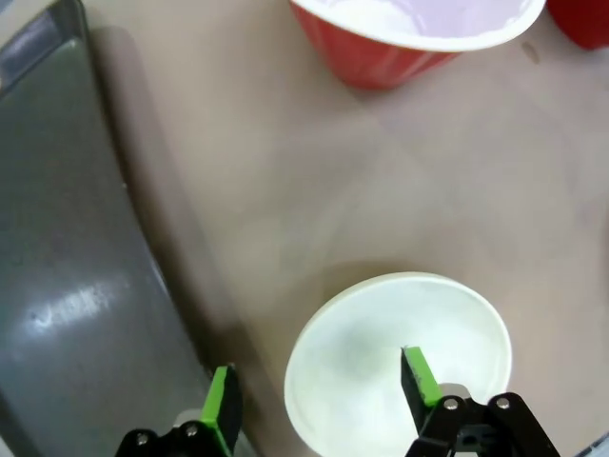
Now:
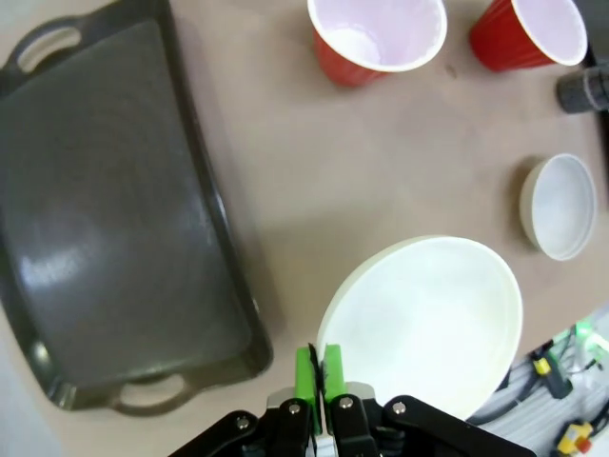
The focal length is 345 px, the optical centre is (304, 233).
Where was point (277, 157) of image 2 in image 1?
[268, 223]
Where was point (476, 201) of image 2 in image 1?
[578, 253]
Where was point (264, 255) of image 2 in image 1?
[265, 369]
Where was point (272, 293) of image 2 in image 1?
[284, 415]
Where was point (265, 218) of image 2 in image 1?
[261, 319]
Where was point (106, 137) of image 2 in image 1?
[38, 211]
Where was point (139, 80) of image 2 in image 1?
[65, 126]
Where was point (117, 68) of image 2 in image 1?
[41, 113]
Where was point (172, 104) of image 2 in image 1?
[107, 155]
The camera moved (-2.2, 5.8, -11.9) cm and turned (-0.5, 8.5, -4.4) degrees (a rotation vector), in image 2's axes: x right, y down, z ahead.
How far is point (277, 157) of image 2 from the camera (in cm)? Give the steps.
Match in image 1: (268, 223)
Lens distortion: small
Without the rotation = (268, 223) rotated by (0.5, -8.5, 4.4) degrees = (216, 215)
Disparity in x = 216 − 277 = -61 px
Pixels from centre = 216 − 304 = -88 px
Depth = (focal length × move right − pixels from centre × move ahead) ÷ disparity = (345 × (-2.2) − (-88) × (-11.9)) ÷ (-61) = (-759 − 1047.2) ÷ (-61) = -1806.2 ÷ (-61) = 29.6 cm
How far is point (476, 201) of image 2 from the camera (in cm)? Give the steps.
Match in image 1: (578, 253)
Lens distortion: too large to triangulate
Estimated depth ≈ 32.5 cm
